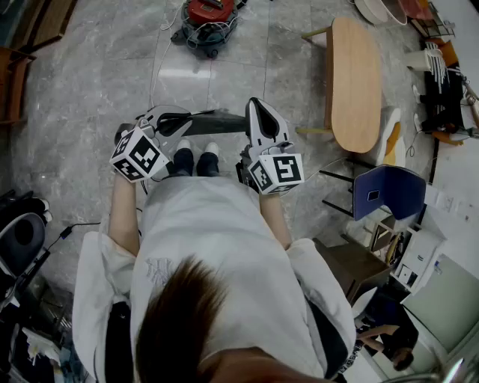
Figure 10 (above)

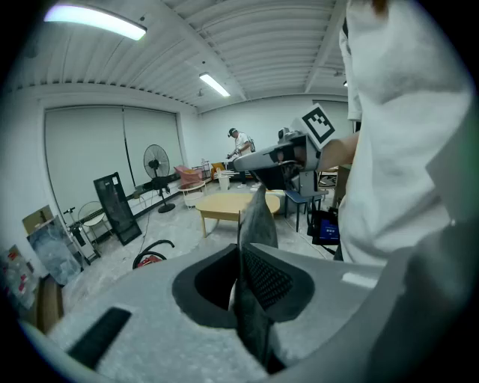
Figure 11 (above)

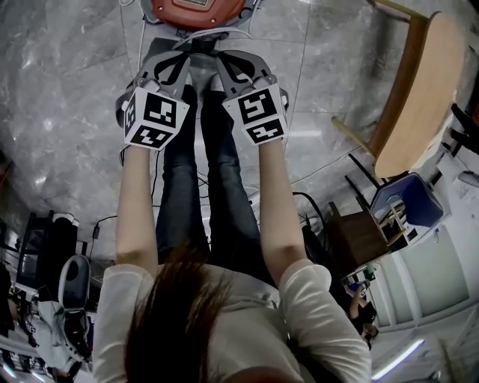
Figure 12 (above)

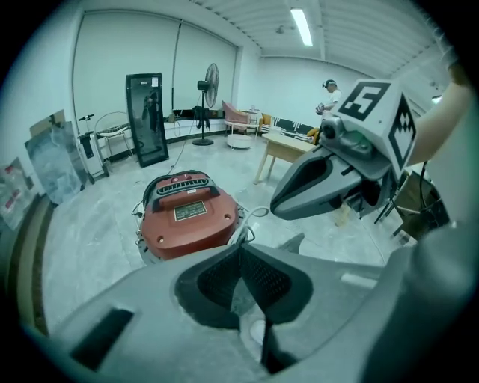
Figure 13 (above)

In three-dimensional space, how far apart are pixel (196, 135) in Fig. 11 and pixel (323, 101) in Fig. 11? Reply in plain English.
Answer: As the crow flies, pixel (196, 135) in Fig. 11 to pixel (323, 101) in Fig. 11 is 4.81 metres.
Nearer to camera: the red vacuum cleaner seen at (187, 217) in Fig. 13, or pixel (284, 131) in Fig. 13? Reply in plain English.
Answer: When the red vacuum cleaner seen at (187, 217) in Fig. 13 and pixel (284, 131) in Fig. 13 are compared by distance to the camera, the closer is the red vacuum cleaner seen at (187, 217) in Fig. 13.
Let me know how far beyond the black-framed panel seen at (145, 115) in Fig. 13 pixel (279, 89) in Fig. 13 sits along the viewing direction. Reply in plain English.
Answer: Relative to the black-framed panel seen at (145, 115) in Fig. 13, pixel (279, 89) in Fig. 13 is further back by 1.91 metres.
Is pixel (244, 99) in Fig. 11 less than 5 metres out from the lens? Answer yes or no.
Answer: yes
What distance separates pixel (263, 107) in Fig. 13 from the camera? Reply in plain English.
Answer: In camera coordinates, pixel (263, 107) in Fig. 13 has a depth of 3.37 metres.
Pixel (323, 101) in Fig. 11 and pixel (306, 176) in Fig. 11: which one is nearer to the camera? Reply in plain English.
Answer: Weighing pixel (323, 101) in Fig. 11 against pixel (306, 176) in Fig. 11 for camera distance, the nearer is pixel (306, 176) in Fig. 11.
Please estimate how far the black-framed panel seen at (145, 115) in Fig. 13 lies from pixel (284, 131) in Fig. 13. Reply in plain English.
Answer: The distance separating the black-framed panel seen at (145, 115) in Fig. 13 and pixel (284, 131) in Fig. 13 is roughly 3.13 metres.
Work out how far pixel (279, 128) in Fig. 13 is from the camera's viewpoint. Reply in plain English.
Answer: Looking through the camera, pixel (279, 128) in Fig. 13 is about 3.08 metres away.
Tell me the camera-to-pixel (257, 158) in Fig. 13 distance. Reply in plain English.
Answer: Pixel (257, 158) in Fig. 13 appears at a camera distance of 1.75 metres.
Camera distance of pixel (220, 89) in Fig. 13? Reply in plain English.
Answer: Pixel (220, 89) in Fig. 13 is at a depth of 2.47 metres.
